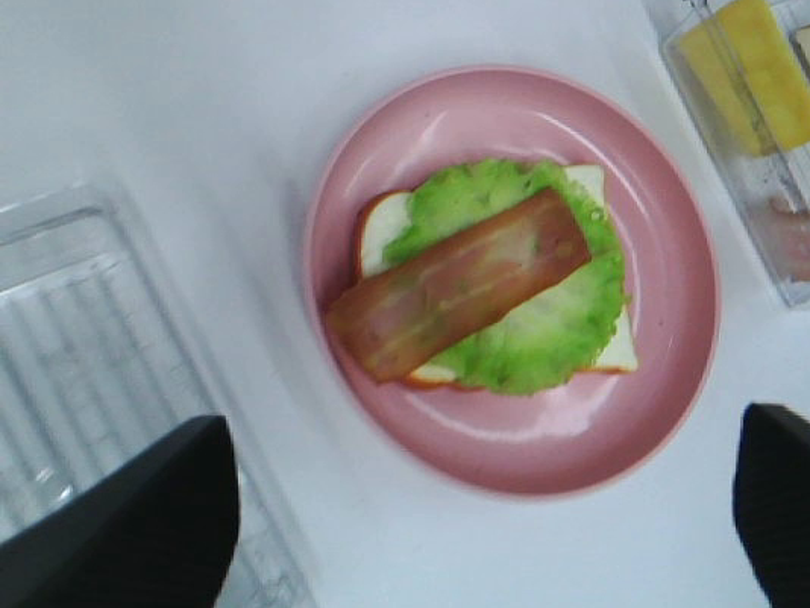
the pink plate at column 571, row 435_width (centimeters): 19.5
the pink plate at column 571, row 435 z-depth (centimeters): 36.7
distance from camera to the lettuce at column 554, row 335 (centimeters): 35.1
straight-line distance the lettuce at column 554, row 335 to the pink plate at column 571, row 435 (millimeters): 54
